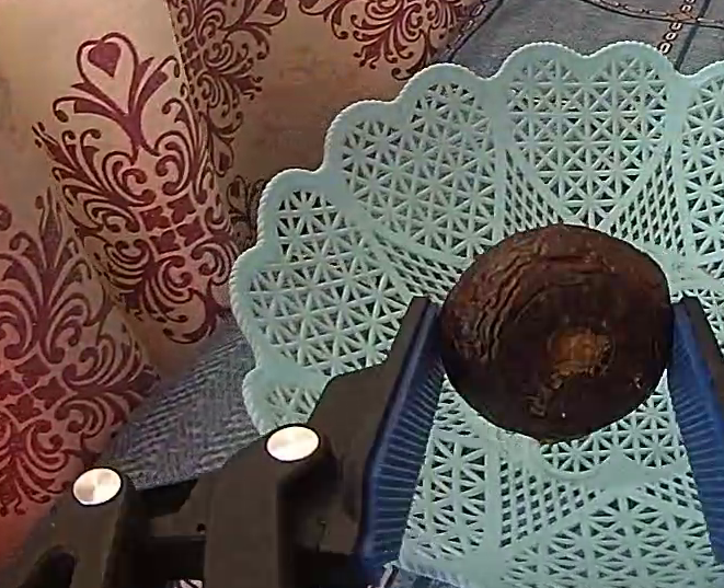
distance the spot at x=346, y=399 to the spot at x=635, y=511 (centimetres): 12
far object the spot at x=657, y=473 vs the spot at x=574, y=119: spot at x=574, y=119
distance the spot at x=95, y=2 to the spot at x=657, y=473 (centimetres): 22
